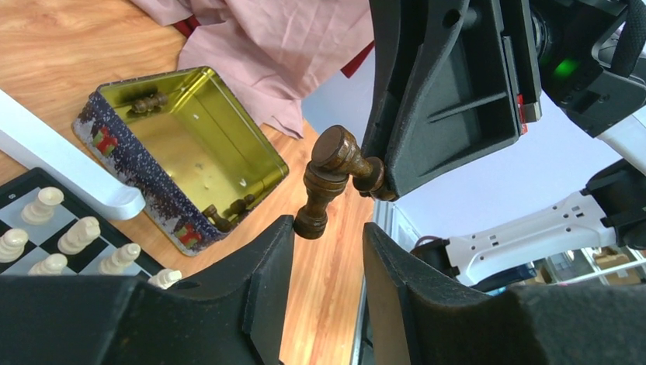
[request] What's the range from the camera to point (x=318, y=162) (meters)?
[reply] 0.118
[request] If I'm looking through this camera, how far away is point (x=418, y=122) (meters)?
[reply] 0.139
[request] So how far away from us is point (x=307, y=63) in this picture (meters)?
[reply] 0.537
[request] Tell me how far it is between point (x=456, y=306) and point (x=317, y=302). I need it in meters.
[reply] 0.432
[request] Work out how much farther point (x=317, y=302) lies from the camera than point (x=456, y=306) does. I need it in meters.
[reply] 0.406
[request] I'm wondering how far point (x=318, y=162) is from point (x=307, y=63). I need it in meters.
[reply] 0.457
